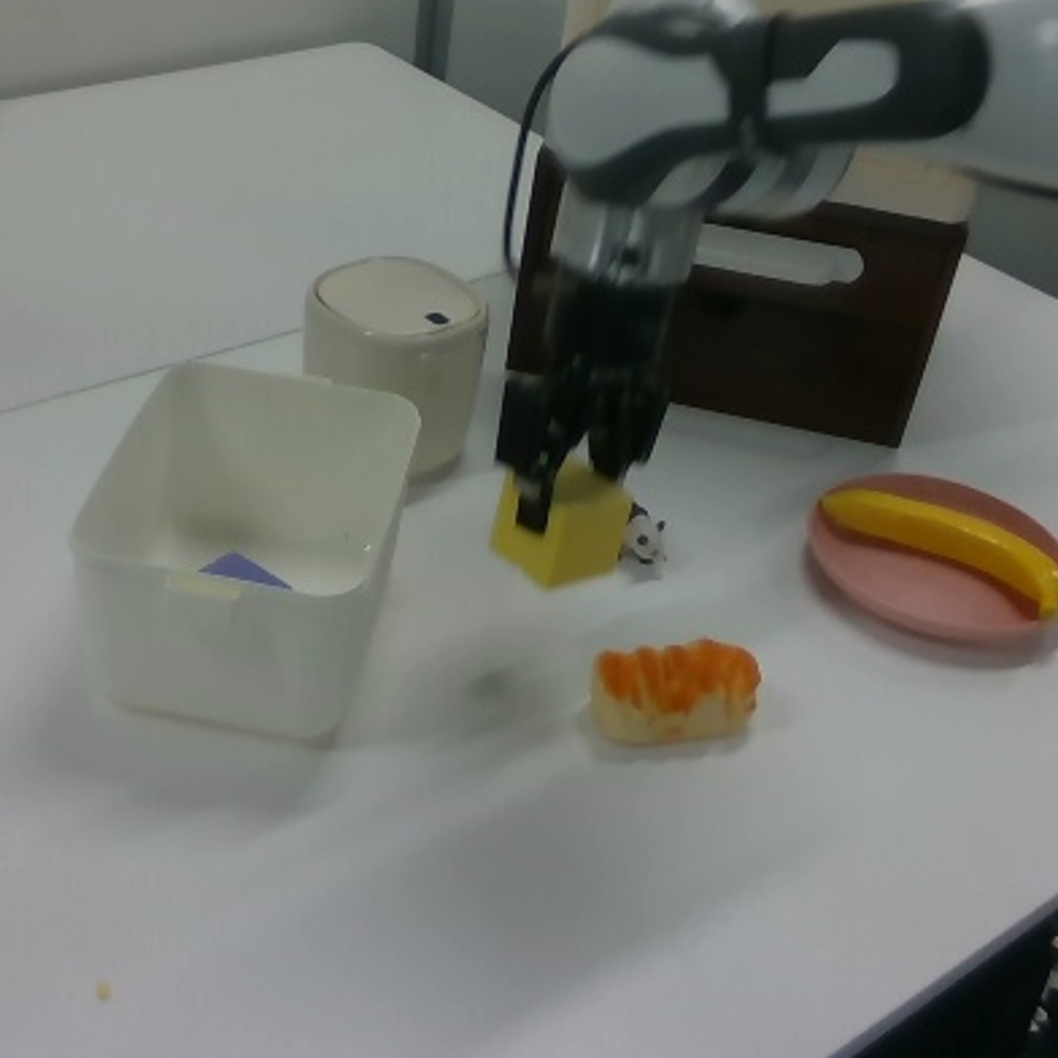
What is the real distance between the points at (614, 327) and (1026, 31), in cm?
34.2
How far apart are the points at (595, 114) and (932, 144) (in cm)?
18.1
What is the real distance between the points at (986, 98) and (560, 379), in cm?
35.5
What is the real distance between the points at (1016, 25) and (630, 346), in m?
0.34
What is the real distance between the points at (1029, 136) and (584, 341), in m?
0.34
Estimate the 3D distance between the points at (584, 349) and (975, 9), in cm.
34.6
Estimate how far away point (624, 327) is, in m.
0.99
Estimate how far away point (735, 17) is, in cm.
92.5
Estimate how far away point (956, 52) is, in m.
0.71
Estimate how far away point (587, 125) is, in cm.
84.8
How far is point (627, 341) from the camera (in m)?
1.00
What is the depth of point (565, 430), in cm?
102.8
